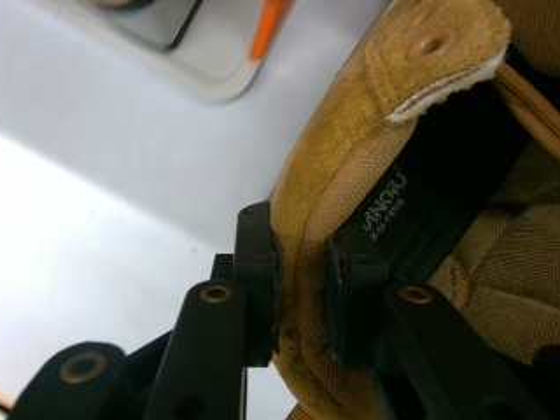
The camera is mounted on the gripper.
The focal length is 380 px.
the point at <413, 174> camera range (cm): 18
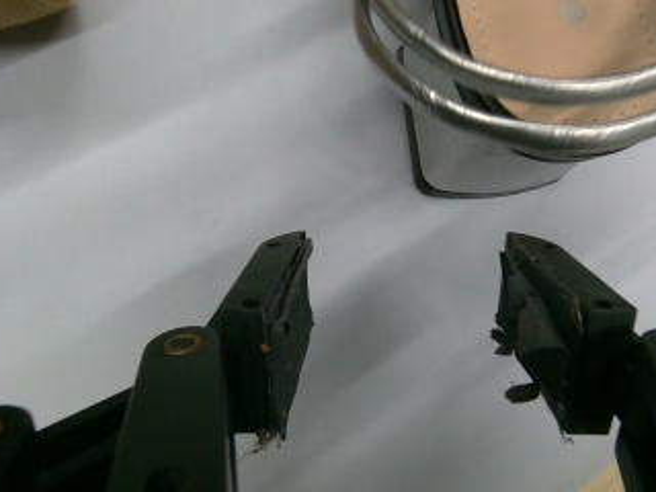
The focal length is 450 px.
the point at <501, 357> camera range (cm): 13
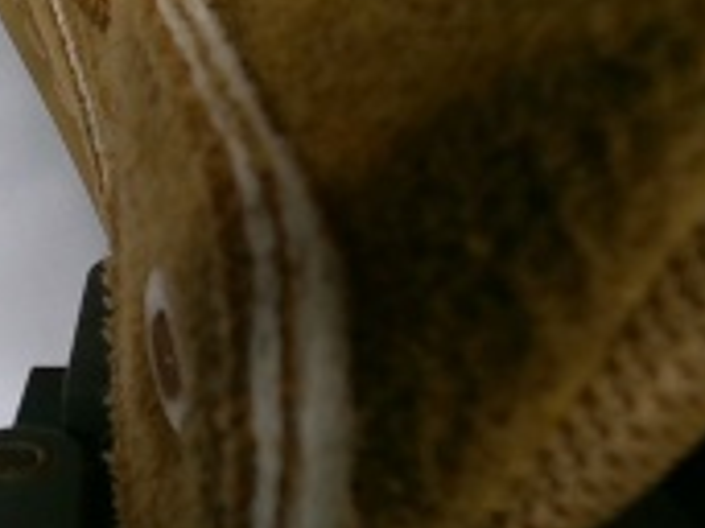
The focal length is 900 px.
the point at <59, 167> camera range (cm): 18
